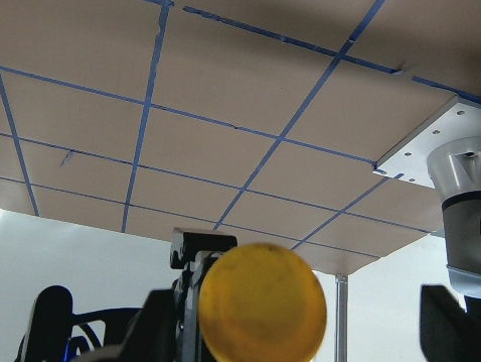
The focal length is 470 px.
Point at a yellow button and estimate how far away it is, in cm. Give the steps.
Position in the image: (262, 304)
Edges: (198, 310), (325, 310)
Size in pixels = 325 − 198 = 127 px
Physical size ≈ 3.5 cm
Depth = focal length × physical size / size in pixels = 470 × 3.5 / 127 = 13.0 cm
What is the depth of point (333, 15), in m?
0.58
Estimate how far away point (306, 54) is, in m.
0.64
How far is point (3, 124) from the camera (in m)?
0.89
